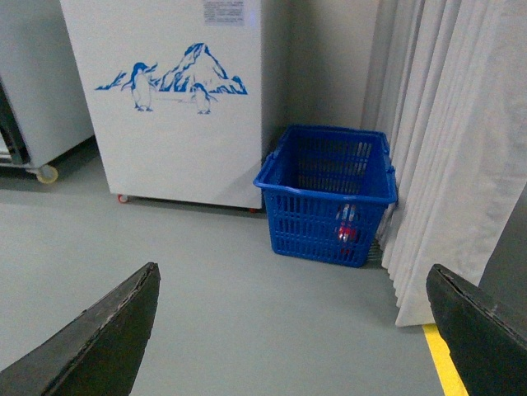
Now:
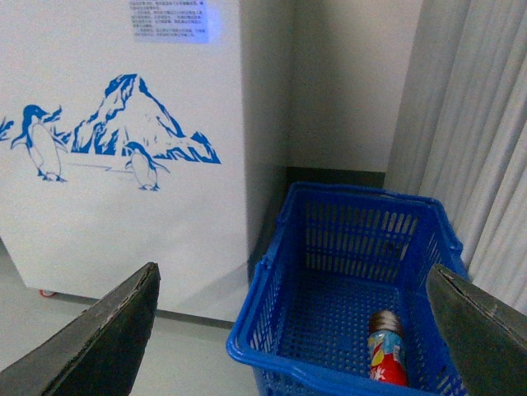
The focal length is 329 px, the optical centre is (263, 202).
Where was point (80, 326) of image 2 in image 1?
on the gripper
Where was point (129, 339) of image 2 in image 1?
on the gripper
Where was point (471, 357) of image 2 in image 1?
on the gripper
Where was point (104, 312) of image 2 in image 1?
on the gripper
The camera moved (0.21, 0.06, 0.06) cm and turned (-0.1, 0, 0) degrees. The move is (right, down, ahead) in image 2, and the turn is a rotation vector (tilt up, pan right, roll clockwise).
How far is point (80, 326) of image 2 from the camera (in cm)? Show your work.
In image 1: it moves with the camera, so can't triangulate
Depth by eye ≈ 7.1 cm
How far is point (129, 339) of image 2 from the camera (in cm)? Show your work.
In image 1: it moves with the camera, so can't triangulate
Depth by eye ≈ 8.2 cm
